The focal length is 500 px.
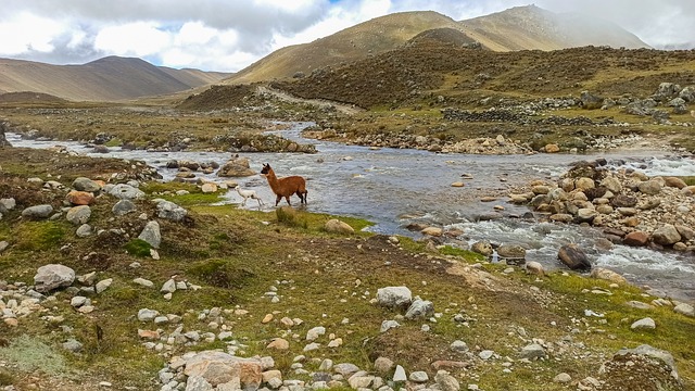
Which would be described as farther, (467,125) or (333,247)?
(467,125)

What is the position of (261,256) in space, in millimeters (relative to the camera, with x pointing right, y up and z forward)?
(-2401, -1707, 13805)

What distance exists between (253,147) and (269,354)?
129 ft

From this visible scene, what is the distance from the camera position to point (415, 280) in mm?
12641

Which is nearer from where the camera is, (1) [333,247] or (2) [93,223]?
(2) [93,223]

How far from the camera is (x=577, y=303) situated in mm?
11844

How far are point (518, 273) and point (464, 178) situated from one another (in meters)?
16.8

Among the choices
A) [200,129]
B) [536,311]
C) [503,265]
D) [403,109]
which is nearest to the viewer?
[536,311]

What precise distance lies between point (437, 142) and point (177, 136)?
27073 millimetres

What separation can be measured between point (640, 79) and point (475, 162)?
39127 mm

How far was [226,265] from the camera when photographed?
1209 centimetres

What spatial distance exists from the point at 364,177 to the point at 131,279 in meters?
21.3

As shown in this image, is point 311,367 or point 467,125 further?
point 467,125

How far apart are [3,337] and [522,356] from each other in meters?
8.65

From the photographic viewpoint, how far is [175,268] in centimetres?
1176

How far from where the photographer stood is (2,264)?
1089 cm

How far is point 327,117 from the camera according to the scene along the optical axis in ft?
259

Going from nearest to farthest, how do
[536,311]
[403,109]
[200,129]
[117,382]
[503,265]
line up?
[117,382] < [536,311] < [503,265] < [200,129] < [403,109]

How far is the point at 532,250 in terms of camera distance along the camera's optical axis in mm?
17469

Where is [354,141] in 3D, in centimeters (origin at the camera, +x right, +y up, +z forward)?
(74, 560, 5175)

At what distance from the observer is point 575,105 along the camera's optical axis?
58656 millimetres

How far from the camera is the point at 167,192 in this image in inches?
981

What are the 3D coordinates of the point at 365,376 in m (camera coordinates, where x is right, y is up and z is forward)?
(0.28, -2.82, 7.75)
